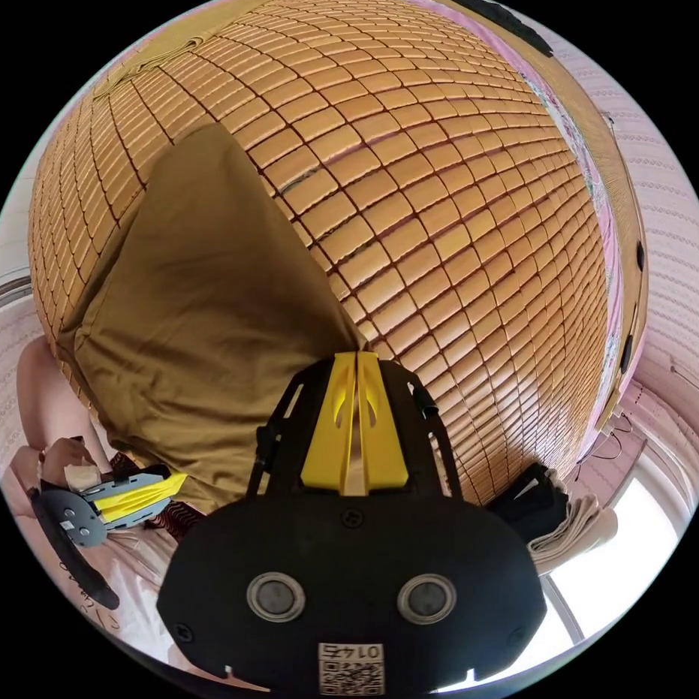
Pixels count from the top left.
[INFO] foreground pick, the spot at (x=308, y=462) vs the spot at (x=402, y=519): the spot at (x=402, y=519)
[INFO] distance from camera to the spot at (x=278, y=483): 0.056 m
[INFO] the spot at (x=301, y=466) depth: 0.062 m
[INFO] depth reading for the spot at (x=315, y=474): 0.060 m
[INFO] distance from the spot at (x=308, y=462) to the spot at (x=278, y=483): 0.012 m
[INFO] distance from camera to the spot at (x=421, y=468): 0.059 m
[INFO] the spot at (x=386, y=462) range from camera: 0.062 m
